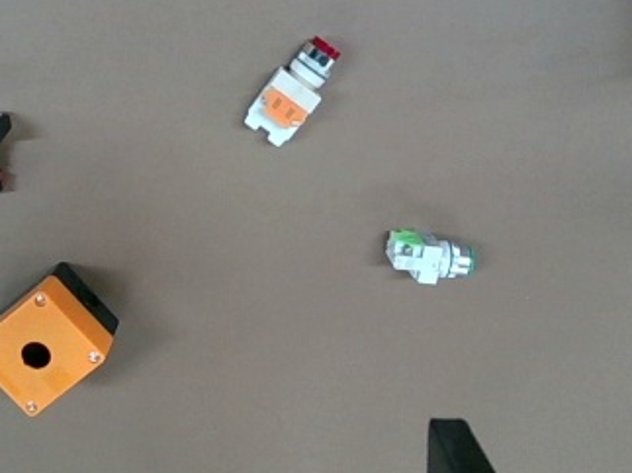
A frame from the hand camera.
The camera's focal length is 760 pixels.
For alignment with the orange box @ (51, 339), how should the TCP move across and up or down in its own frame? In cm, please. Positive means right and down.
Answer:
[-14.1, 10.9]
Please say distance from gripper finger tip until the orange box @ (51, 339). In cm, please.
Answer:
42.4
